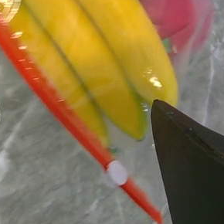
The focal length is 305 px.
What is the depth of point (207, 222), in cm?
8.1
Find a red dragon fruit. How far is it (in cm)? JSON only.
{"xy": [178, 9], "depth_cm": 26.6}
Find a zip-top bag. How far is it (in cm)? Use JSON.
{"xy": [62, 3], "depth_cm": 22.3}
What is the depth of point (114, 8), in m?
0.22
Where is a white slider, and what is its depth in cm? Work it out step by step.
Pixel: (117, 171)
Edge pixels: (110, 163), (124, 183)
Apparent span = sqrt((124 - 110)^2 + (183 - 163)^2) = 24 px
Real span: about 1.6 cm
Distance = focal length * real span / apparent span = 305 * 1.6 / 24 = 20.3 cm
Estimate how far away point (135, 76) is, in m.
0.22
